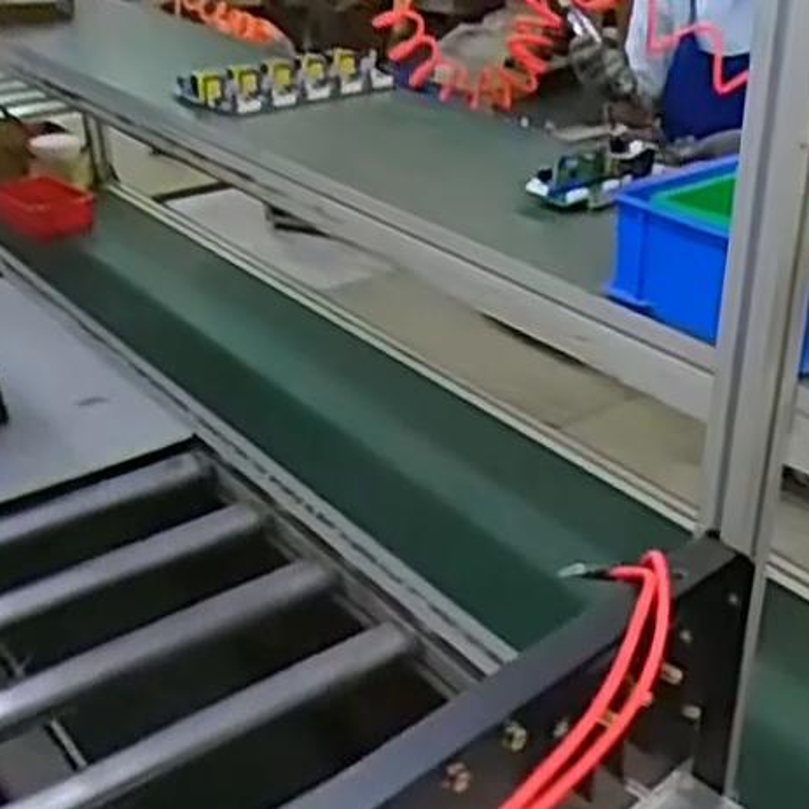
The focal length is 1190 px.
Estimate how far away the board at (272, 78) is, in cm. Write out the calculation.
Opposite edges: (177, 100), (386, 65)
True span: about 26.4 cm
Apparent span = sqrt((386 - 177)^2 + (100 - 65)^2) = 212 px
Distance = focal length * true span / apparent span = 1190 * 26.4 / 212 = 148.2 cm
